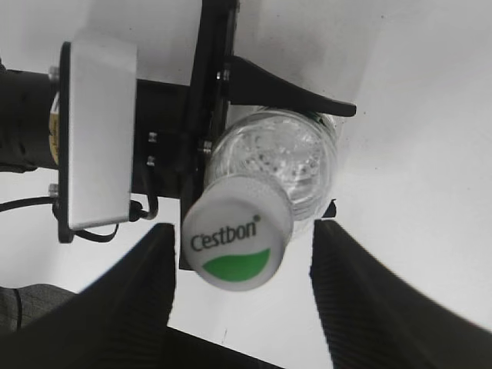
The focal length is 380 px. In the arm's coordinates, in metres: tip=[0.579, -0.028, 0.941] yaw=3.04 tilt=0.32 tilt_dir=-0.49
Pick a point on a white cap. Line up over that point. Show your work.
White cap: at (237, 230)
Spot straight below the gripper: (244, 249)
Gap right in the picture ≈ 0.001 m
Gap up in the picture ≈ 0.012 m
Picture right, in the arm's axes = (cos(yaw), sin(yaw)) = (cos(3.04), sin(3.04)) = (-0.995, 0.101)
Picture up, in the arm's axes = (-sin(yaw), cos(yaw)) = (-0.101, -0.995)
Move = gap right × picture right + gap up × picture up = 0.001 × (-0.995, 0.101) + 0.012 × (-0.101, -0.995) = (-0.002, -0.012) m
Target = tip + move = (0.579, -0.028) + (-0.002, -0.012) = (0.577, -0.040) m
Distance to move = √((-0.002)² + (-0.012)²) = 0.012 m
Lined up before moving (within 0.02 m)? 0.012 < 0.02, so yes
